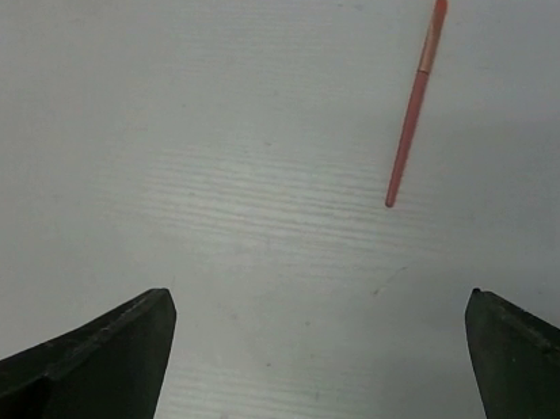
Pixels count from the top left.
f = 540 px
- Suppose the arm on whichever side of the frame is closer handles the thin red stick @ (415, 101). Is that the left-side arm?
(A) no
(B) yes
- (A)
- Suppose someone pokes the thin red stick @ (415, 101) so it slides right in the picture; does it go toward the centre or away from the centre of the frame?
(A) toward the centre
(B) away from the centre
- (B)
